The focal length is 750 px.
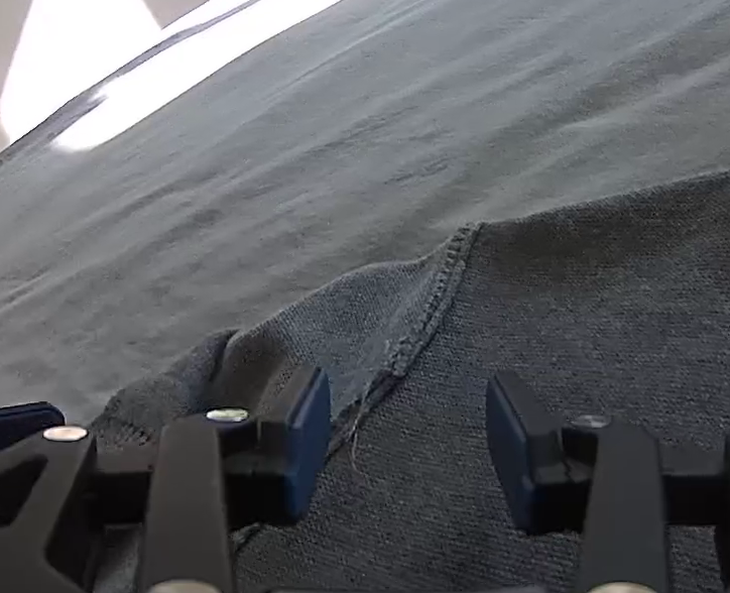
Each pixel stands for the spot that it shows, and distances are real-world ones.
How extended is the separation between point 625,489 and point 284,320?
197 mm

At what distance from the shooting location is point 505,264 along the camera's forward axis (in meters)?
0.237

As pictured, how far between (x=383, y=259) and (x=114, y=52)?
4.970 feet

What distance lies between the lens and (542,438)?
0.324ft

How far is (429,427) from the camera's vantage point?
202 mm

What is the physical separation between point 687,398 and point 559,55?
0.235 metres

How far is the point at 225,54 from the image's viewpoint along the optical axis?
0.731m

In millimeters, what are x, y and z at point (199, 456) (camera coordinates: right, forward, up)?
(-20, 88, -20)

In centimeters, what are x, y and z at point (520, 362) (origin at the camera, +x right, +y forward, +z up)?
(4.3, 20.3, -1.9)

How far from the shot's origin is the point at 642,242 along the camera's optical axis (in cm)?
20.9

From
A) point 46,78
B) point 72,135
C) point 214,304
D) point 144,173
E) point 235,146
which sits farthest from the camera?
point 46,78

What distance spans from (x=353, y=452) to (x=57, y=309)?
27.9cm

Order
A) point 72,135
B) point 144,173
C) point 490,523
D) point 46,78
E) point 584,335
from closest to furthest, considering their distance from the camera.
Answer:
1. point 490,523
2. point 584,335
3. point 144,173
4. point 72,135
5. point 46,78

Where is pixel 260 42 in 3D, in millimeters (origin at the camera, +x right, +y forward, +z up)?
(-105, 706, 248)

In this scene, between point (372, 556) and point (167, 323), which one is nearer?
point (372, 556)

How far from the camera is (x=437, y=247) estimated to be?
0.268 meters

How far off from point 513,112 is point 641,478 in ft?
0.889

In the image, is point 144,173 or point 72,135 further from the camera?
point 72,135

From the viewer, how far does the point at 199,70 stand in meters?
0.732

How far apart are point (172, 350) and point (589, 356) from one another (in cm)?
18.8

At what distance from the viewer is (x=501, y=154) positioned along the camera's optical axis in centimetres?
30.4

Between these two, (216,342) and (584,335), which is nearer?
(584,335)

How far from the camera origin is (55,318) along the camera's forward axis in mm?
411
